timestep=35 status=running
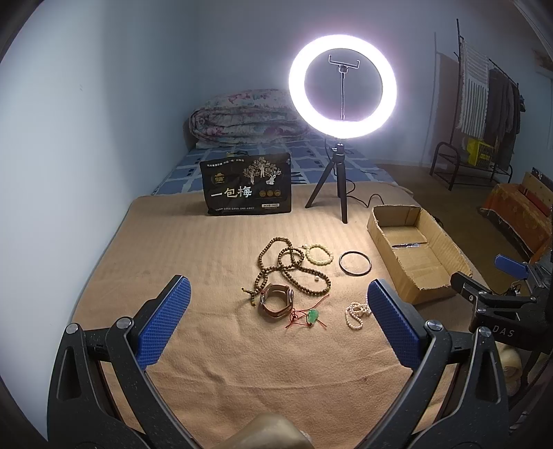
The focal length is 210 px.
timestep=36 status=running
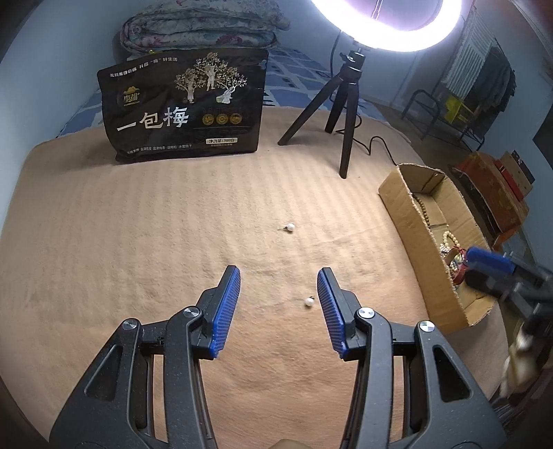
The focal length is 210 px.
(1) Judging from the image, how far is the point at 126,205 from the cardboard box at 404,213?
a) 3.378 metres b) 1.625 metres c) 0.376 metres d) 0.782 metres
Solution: c)
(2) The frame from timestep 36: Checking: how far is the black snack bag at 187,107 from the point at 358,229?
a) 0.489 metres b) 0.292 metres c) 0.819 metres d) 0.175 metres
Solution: b)
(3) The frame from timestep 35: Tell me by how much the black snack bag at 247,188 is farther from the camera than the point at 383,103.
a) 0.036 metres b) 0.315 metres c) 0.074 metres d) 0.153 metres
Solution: d)
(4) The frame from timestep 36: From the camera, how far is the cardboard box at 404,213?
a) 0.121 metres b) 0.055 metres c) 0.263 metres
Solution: c)
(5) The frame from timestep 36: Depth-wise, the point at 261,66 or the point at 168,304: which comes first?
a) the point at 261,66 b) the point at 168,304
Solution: b)
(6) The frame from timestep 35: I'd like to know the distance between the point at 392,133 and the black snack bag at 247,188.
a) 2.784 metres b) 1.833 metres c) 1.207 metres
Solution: b)
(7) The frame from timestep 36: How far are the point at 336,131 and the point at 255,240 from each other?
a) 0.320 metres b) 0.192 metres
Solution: a)
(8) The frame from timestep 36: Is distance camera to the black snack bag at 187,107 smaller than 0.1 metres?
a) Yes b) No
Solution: b)
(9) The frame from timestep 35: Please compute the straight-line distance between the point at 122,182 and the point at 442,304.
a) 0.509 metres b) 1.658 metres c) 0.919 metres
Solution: c)
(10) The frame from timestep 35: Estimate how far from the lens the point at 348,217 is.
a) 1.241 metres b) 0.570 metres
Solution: b)
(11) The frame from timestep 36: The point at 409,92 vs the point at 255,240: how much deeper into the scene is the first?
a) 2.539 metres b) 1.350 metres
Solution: b)
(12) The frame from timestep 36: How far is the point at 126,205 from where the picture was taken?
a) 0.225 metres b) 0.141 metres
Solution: a)
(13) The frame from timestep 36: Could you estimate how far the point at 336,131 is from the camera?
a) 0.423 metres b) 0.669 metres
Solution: a)
